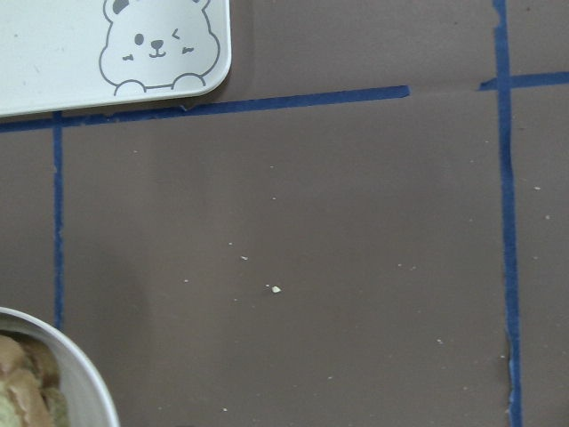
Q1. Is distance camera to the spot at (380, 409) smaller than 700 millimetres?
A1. yes

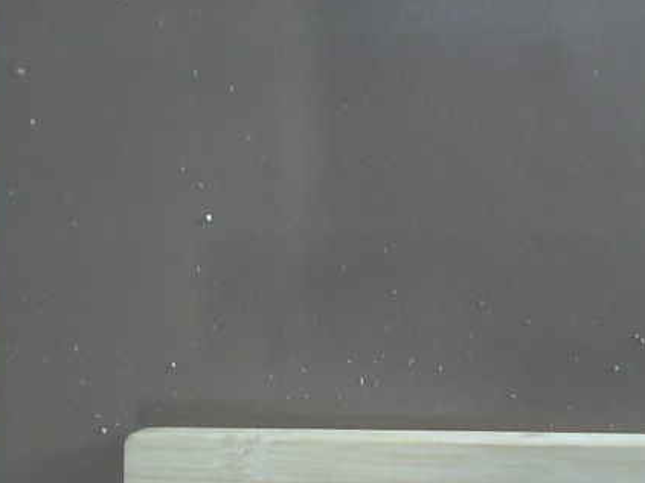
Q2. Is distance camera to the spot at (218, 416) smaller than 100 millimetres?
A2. no

